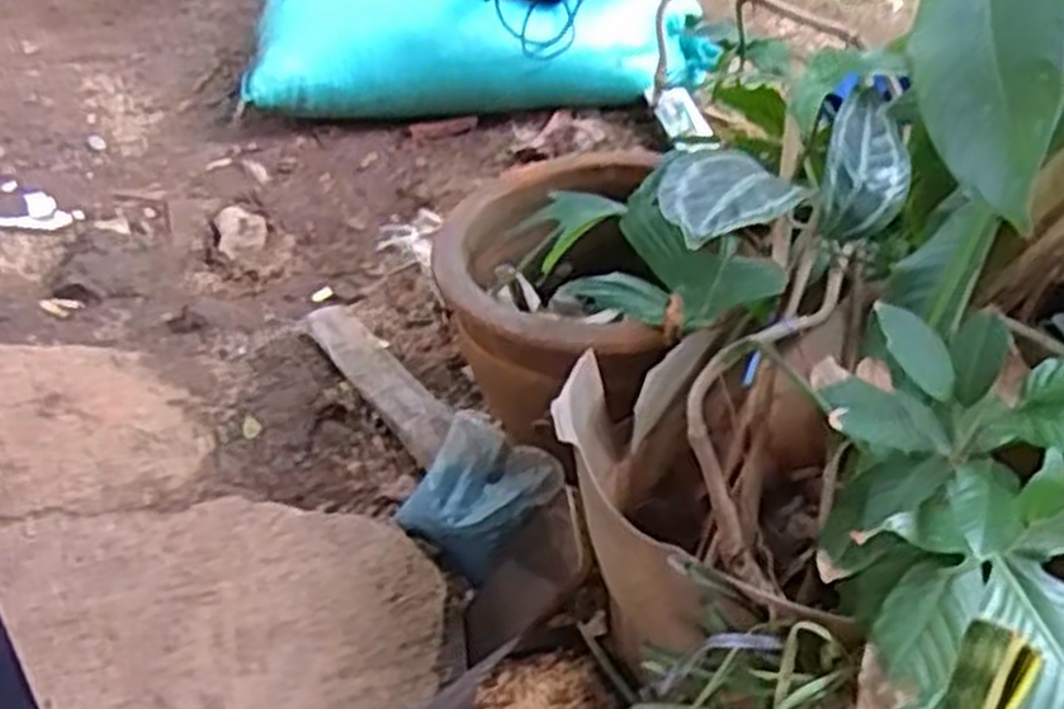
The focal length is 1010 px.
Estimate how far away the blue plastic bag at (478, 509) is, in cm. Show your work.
Edges: (539, 449), (446, 564)
Physical size: about 13.2 cm
Size in the image = sqrt((539 - 446)^2 + (564 - 449)^2) = 148 px
Depth = focal length * physical size / size in the image = 1010 * 13.2 / 148 = 90.1 cm
